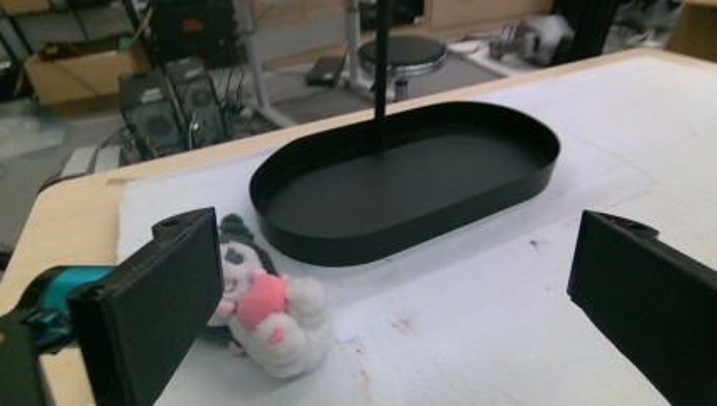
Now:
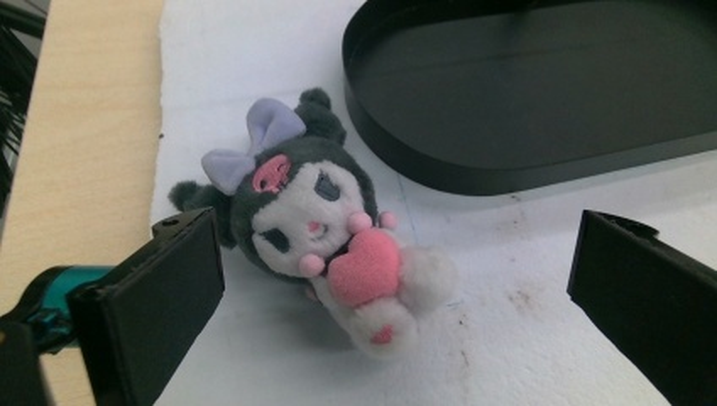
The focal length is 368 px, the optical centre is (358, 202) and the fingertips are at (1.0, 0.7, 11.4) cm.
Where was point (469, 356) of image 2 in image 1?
[368, 373]
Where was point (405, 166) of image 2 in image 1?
[305, 255]
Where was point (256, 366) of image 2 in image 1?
out of view
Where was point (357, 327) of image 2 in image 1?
[258, 337]
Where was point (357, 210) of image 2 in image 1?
[256, 268]
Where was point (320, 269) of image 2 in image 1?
[231, 309]
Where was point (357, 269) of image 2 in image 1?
[254, 297]
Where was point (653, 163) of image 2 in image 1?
[478, 220]
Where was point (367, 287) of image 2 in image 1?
[261, 305]
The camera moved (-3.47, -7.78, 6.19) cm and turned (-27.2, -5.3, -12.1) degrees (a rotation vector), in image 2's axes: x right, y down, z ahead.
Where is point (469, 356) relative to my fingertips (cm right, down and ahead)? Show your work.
Same point in image 1: (368, 373)
Lens distortion: small
With the camera's turn undone = (368, 373) rotated by (27.2, 5.3, 12.1) degrees = (385, 191)
Parallax in y = 191 - 356 = -165 px
Pixels from centre = 191 - 202 = -11 px
Depth = (focal length * move down - pixels from centre * move ahead) / parallax = (368 * (-7.78) - (-11) * 6.19) / (-165) = (-2863.04 - (-68.09)) / (-165) = -2794.95 / (-165) = 16.9 cm
Right of the camera = (x - centre x) * depth / focal length = (469 - 358) * 16.9 / 368 = 5.1 cm
Down from the camera = (y - centre y) * depth / focal length = (356 - 202) * 16.9 / 368 = 7.1 cm
Offset = (right, down, depth) - fingertips = (5.1, 7.1, 16.9) - (1.0, 0.7, 11.4) = (4.1, 6.4, 5.5) cm
Between the fingers? no
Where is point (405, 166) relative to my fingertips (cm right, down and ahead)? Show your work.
Same point in image 1: (305, 255)
Lens distortion: small
With the camera's turn undone = (305, 255) rotated by (27.2, 5.3, 12.1) degrees = (347, 67)
Parallax in y = 67 - 166 = -99 px
Pixels from centre = 67 - 202 = -135 px
Depth = (focal length * move down - pixels from centre * move ahead) / parallax = (368 * (-7.78) - (-135) * 6.19) / (-99) = (-2863.04 - (-835.65)) / (-99) = -2027.39 / (-99) = 20.5 cm
Right of the camera = (x - centre x) * depth / focal length = (405 - 358) * 20.5 / 368 = 2.6 cm
Down from the camera = (y - centre y) * depth / focal length = (166 - 202) * 20.5 / 368 = -2.0 cm
Offset = (right, down, depth) - fingertips = (2.6, -2.0, 20.5) - (1.0, 0.7, 11.4) = (1.6, -2.7, 9.1) cm
Between the fingers? no
